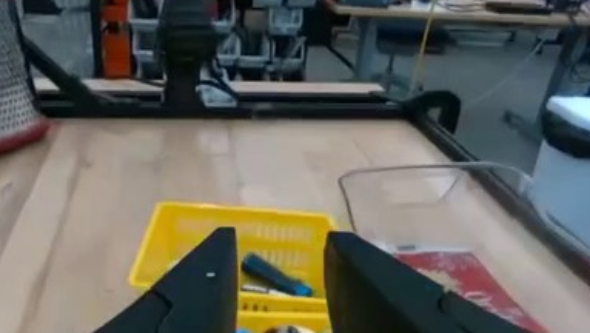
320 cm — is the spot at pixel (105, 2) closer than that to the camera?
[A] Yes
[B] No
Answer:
A
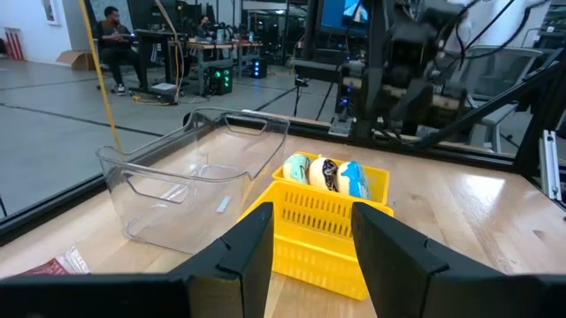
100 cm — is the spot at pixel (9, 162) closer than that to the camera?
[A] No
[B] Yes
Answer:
A
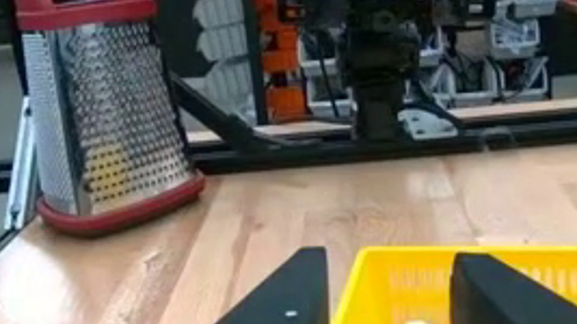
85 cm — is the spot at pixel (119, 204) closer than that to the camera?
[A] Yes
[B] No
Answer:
A
